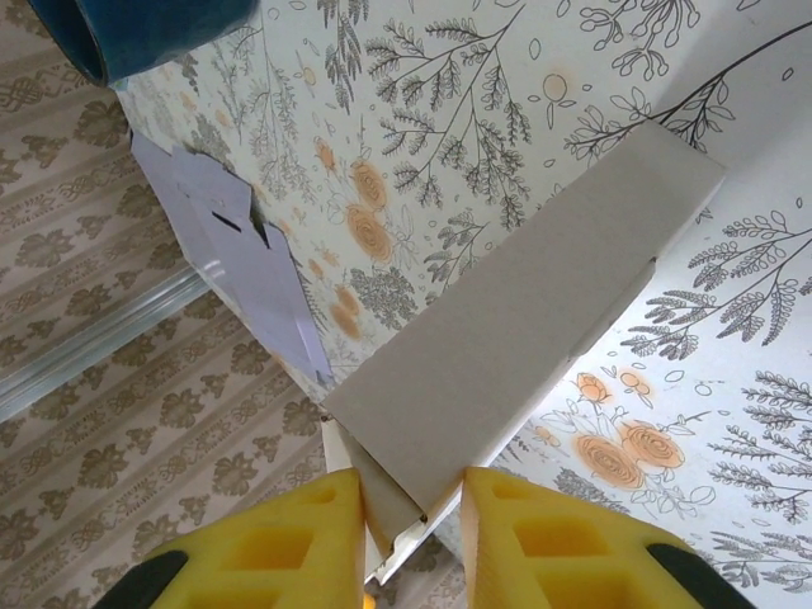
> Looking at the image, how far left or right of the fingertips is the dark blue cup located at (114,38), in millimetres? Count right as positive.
-124
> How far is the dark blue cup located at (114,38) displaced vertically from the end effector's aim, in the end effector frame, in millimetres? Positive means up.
+86
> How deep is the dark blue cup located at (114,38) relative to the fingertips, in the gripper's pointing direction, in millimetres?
165
